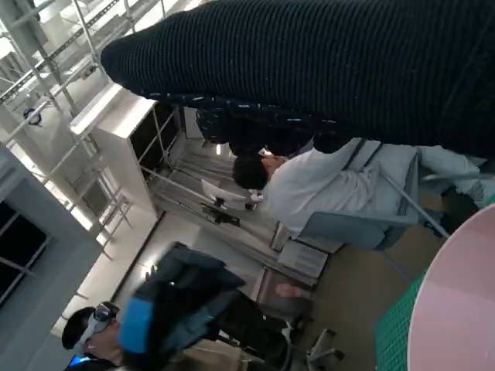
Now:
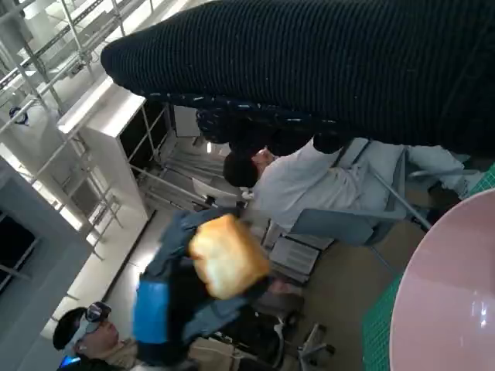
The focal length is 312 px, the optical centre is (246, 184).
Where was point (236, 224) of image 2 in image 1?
moved
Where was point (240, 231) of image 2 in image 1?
moved
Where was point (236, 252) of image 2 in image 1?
moved
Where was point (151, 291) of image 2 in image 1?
moved
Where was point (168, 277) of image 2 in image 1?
moved
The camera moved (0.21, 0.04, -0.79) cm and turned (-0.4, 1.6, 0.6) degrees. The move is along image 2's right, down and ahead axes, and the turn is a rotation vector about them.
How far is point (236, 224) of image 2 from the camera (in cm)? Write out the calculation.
Match in image 1: it moved, so can't triangulate
Depth ≈ 21.1 cm
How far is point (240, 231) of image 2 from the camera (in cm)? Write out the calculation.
Match in image 1: it moved, so can't triangulate
Depth ≈ 21.0 cm
